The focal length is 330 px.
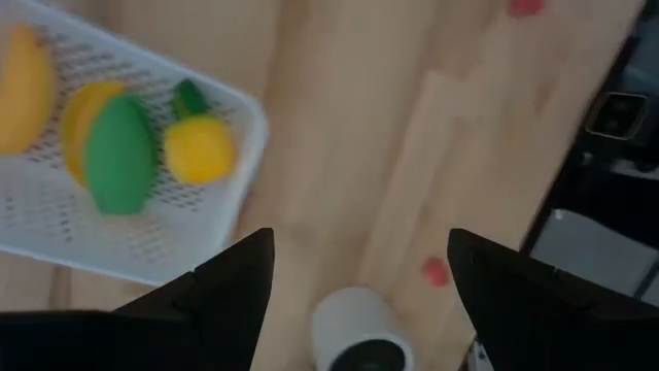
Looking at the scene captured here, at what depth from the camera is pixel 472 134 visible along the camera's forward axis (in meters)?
0.336

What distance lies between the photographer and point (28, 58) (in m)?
0.219

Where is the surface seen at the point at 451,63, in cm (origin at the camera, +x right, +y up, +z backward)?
(11.0, 11.5, -30.5)

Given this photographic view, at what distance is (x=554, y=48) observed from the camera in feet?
1.052

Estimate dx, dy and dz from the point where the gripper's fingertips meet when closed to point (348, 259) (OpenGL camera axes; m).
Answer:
(0.008, -0.057, -0.252)

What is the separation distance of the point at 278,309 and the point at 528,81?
1.153 ft

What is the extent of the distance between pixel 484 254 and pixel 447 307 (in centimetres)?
37.5

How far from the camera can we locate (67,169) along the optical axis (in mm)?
258

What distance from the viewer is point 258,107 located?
0.937ft

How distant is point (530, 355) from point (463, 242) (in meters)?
0.033

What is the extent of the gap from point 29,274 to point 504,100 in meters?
0.475

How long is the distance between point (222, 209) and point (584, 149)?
38.8 centimetres

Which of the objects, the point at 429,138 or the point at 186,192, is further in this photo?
the point at 429,138

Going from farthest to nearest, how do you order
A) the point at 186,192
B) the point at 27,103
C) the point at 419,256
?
the point at 419,256, the point at 186,192, the point at 27,103

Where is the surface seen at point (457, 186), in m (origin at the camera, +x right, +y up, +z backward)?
(0.135, 0.003, -0.356)

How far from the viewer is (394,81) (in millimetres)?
301

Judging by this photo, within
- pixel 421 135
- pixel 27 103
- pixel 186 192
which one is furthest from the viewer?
pixel 421 135

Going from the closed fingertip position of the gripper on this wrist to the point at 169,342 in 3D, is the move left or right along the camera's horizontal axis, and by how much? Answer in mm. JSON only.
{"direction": "left", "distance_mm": 35}

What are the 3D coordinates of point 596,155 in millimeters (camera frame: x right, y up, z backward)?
(285, 36, -355)

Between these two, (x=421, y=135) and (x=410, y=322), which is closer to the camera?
(x=421, y=135)

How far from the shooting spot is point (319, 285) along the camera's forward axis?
0.367m

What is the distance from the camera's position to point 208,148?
9.68 inches

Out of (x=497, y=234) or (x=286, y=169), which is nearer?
(x=286, y=169)

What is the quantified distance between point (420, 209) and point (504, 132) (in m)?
0.117

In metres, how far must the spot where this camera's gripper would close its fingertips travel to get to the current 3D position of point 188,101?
0.201

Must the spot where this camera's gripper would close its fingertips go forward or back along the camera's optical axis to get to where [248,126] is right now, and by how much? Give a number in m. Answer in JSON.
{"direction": "forward", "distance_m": 0.179}

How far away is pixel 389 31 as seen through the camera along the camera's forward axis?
0.284 metres
